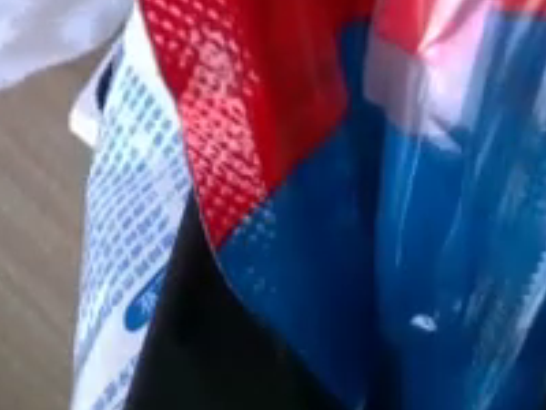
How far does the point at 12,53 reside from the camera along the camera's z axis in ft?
1.04

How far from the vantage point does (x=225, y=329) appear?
83 mm

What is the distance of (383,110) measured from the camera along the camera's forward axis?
0.07 m

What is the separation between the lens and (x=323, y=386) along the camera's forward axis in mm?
77

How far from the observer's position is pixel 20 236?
35.5 centimetres

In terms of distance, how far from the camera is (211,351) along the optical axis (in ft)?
0.27

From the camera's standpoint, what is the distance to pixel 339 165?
7.0 centimetres

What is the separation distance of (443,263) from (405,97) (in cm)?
1.3

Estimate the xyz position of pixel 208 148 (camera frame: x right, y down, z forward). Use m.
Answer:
(-0.005, -0.004, 0.069)

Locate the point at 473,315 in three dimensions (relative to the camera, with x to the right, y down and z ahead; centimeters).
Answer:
(1.5, 0.8, 6.6)

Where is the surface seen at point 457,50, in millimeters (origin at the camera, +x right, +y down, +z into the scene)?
(12, -10, 60)

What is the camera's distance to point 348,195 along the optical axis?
0.232 ft

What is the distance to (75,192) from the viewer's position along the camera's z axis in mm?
352
